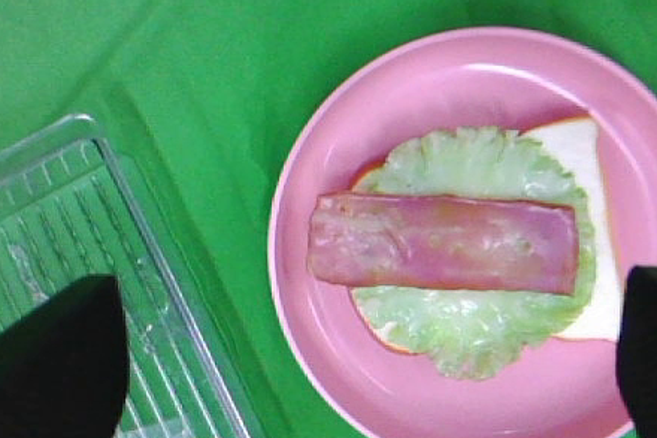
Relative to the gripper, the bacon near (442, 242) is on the right.
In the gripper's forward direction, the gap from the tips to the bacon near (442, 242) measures 7.8 inches.
